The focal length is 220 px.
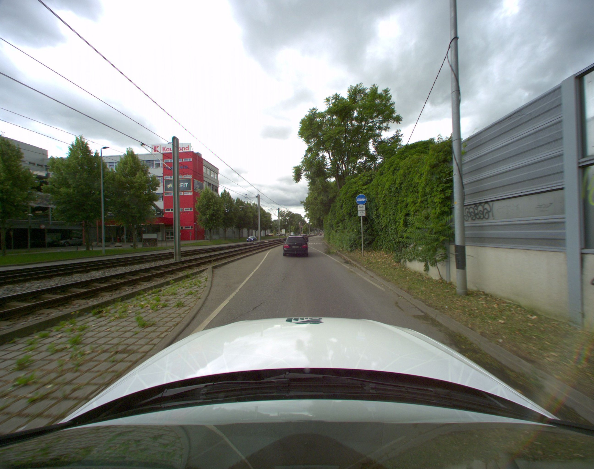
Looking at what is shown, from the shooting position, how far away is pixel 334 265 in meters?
10.8

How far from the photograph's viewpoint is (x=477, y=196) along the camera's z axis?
195 inches

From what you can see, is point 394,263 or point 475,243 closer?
point 475,243

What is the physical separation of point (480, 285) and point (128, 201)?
112ft

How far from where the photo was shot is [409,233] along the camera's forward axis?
21.5 feet

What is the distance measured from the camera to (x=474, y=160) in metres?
5.02

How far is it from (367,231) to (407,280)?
302 inches

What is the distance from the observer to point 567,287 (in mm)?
3251

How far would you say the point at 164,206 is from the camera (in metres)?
56.2

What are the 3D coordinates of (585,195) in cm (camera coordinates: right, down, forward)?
(397, -51, 310)

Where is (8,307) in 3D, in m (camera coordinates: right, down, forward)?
(-6.48, 1.63, 4.92)

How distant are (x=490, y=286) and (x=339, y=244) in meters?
14.9

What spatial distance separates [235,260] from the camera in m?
12.6

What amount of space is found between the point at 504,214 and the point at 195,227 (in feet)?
199

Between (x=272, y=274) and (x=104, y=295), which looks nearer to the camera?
(x=104, y=295)

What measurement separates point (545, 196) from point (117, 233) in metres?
73.8

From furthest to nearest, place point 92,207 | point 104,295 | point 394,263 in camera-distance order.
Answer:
point 92,207 → point 394,263 → point 104,295

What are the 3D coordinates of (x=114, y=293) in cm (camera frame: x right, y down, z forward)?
(-471, 150, 561)

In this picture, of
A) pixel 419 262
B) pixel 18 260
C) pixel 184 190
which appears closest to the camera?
pixel 419 262

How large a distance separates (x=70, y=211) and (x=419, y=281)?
35.5m

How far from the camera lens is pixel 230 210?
2274 inches

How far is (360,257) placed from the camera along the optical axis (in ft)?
40.4

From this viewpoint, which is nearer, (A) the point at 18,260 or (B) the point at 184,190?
(A) the point at 18,260
